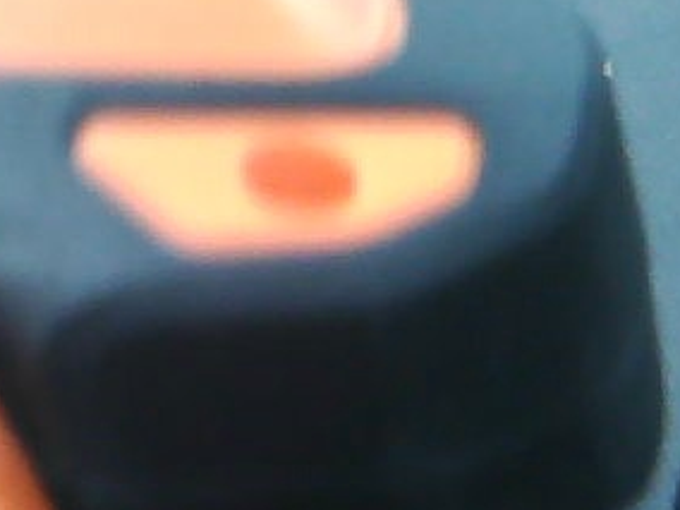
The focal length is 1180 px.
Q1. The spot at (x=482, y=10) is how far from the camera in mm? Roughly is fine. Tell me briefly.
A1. Maybe 76 millimeters.

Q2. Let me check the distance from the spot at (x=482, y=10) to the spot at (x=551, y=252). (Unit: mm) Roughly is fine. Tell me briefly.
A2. ~17 millimeters

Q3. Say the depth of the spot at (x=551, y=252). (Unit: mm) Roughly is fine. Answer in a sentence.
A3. I'd estimate 70 millimeters.

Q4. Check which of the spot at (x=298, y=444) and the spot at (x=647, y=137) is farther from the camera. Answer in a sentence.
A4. The spot at (x=647, y=137) is farther.

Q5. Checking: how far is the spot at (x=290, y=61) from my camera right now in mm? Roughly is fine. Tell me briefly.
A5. 76 millimeters or so.

